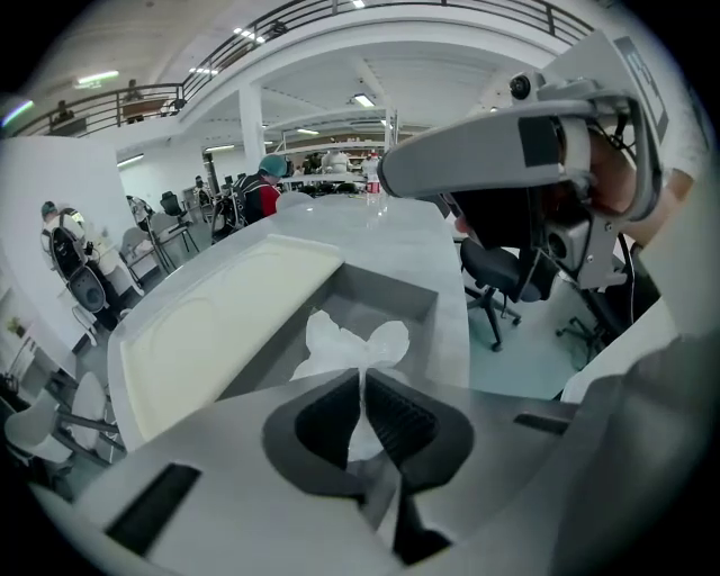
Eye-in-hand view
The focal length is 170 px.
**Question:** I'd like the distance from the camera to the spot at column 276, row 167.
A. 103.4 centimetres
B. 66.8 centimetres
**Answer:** A.

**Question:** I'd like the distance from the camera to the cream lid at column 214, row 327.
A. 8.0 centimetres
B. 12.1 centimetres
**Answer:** B.

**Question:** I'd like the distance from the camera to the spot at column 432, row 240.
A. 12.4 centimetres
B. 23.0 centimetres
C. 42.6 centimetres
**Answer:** C.

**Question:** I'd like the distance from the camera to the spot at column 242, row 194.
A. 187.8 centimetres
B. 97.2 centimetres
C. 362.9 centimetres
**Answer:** B.

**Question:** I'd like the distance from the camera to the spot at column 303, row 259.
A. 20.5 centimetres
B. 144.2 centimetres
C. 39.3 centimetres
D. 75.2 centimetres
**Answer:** A.

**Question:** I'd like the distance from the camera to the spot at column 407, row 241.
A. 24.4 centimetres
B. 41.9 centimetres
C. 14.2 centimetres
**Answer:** B.

